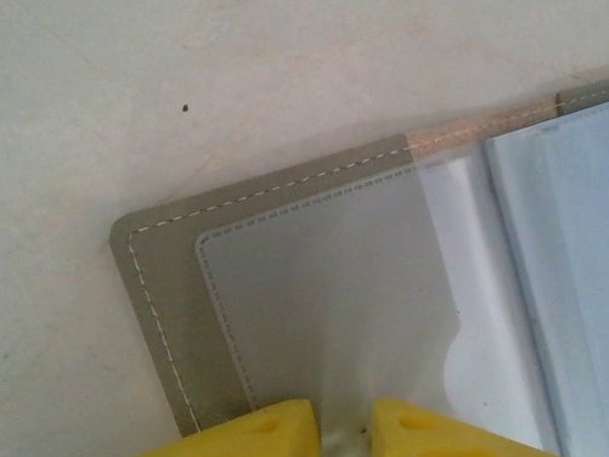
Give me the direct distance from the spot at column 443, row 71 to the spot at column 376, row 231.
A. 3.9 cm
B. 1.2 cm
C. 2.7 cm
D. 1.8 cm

A

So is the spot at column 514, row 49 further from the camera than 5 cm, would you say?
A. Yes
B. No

A

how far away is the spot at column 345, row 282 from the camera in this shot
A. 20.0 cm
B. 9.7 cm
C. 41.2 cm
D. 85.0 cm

B

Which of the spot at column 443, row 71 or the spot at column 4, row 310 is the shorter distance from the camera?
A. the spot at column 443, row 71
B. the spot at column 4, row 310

B

